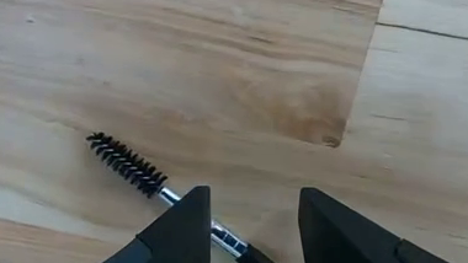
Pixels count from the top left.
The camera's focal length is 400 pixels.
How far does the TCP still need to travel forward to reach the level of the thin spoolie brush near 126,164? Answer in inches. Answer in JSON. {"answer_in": 0.3}
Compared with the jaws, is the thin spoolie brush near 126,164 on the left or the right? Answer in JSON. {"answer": "left"}
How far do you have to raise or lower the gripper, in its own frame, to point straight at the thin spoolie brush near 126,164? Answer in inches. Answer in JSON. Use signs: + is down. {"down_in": -0.4}
